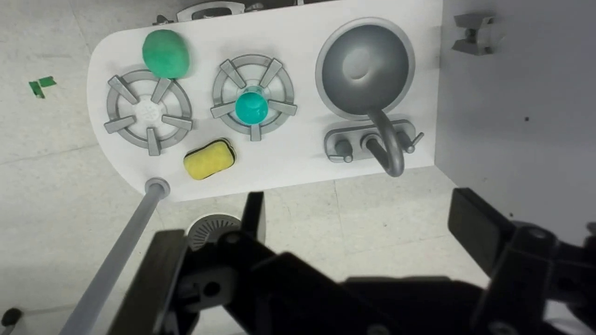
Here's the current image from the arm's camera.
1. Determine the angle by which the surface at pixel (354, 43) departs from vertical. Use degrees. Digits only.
63
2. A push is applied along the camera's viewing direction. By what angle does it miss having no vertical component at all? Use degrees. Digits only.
65
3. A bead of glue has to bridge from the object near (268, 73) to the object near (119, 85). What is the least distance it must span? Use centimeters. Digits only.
4
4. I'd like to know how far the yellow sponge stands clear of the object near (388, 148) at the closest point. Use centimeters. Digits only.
21
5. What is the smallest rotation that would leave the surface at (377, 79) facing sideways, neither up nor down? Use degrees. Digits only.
61
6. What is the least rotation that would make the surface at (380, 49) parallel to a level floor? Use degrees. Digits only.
27
